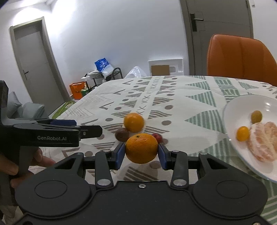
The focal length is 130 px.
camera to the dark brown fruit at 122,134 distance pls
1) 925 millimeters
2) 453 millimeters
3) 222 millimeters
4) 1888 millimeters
3
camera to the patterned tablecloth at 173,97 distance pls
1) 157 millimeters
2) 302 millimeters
2
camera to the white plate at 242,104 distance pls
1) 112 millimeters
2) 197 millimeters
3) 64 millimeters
2
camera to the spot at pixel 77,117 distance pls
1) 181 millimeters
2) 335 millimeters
2
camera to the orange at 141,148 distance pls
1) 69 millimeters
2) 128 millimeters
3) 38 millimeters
2
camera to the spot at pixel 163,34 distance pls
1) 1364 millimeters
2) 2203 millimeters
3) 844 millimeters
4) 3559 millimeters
1
